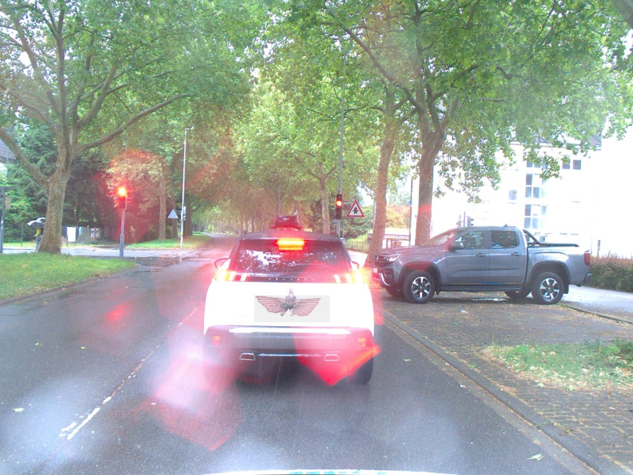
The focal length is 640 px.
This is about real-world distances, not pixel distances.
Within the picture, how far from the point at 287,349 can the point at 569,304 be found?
10.8 m

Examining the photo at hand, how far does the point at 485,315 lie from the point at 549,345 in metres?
4.58

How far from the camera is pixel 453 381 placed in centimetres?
611

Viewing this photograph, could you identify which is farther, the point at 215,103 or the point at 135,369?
the point at 215,103

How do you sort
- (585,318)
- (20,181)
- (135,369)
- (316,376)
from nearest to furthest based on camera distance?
(316,376), (135,369), (585,318), (20,181)

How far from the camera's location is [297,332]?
612 cm

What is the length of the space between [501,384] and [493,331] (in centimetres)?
414

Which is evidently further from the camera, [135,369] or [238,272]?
[135,369]

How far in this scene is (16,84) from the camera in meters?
29.6

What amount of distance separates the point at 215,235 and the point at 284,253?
70 centimetres

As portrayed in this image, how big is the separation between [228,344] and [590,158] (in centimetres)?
1744

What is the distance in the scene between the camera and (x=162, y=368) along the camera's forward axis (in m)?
6.17

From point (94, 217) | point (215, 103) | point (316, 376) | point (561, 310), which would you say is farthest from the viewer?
point (94, 217)

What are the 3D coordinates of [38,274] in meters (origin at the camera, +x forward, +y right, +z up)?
(17.15, -7.53, -0.96)

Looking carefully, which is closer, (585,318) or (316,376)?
(316,376)

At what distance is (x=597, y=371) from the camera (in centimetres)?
705

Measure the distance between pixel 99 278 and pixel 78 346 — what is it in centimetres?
1179

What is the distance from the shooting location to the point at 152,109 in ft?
115

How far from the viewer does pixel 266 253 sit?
20.5ft

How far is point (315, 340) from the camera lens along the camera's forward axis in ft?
20.1

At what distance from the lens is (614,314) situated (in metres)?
13.1

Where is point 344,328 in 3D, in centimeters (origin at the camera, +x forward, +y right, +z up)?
(621, 28, -84)

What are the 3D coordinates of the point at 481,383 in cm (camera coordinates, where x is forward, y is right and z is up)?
(684, 176, -148)
